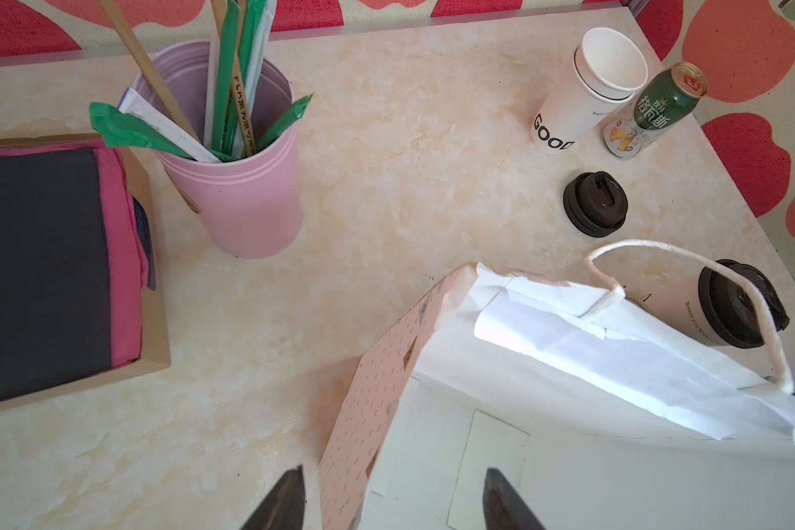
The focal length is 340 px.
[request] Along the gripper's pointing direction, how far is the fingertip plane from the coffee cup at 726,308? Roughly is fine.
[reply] About 24 centimeters, forward only.
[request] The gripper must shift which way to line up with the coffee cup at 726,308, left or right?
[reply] Right, judging by the image.
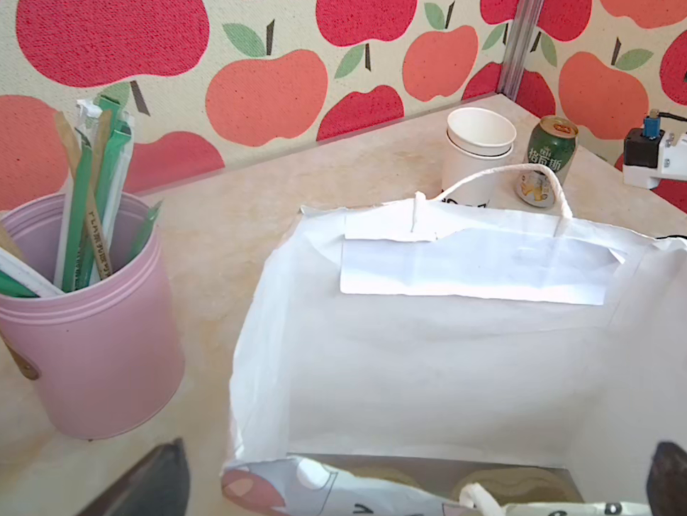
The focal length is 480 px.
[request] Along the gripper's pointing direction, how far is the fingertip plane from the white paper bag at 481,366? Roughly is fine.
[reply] About 16 centimeters, forward only.
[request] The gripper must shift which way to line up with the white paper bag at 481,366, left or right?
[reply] Right, judging by the image.
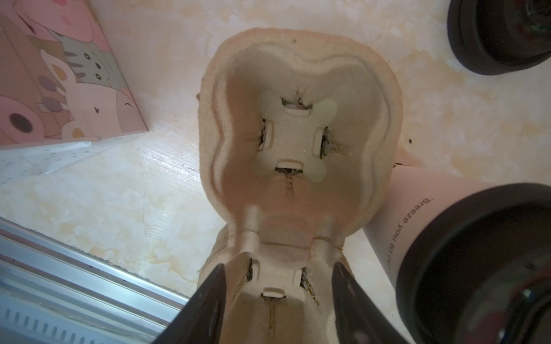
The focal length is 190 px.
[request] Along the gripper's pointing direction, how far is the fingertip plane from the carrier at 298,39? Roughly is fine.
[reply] About 5 centimeters, forward only.
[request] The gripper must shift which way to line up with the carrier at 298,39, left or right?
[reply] Right, judging by the image.
